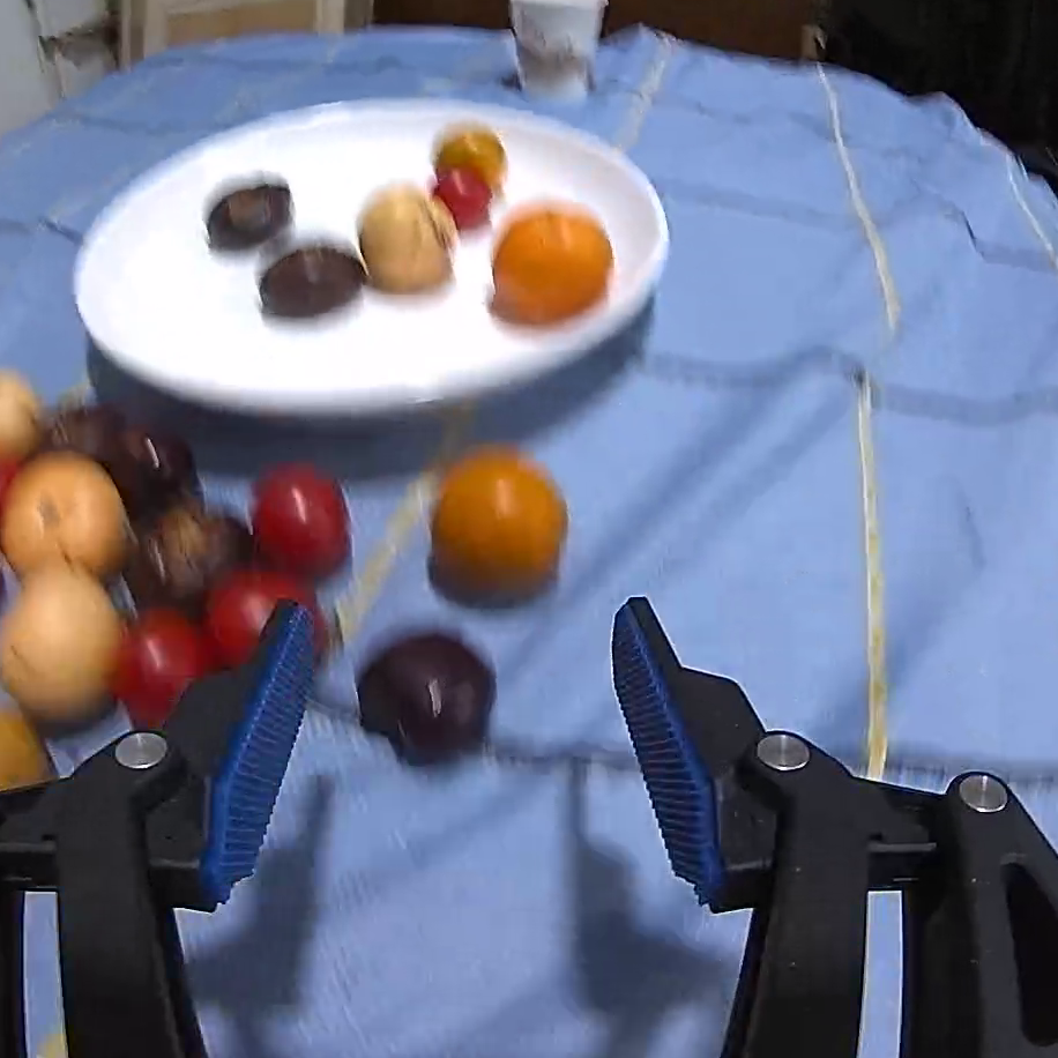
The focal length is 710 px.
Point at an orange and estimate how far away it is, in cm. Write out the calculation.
Position in the image: (498, 523)
Opposite edges: (429, 525), (567, 530)
Size in pixels = √((567 − 429)² + (530 − 525)²) = 138 px
True size ≈ 3.7 cm
Distance = focal length × true size / size in pixels = 710 × 3.7 / 138 = 19.0 cm
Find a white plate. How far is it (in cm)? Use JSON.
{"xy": [184, 328], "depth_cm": 27.9}
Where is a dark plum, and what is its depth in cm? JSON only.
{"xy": [425, 688], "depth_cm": 15.4}
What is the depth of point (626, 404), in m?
0.254
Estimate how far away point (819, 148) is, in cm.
43.6
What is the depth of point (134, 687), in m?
0.154
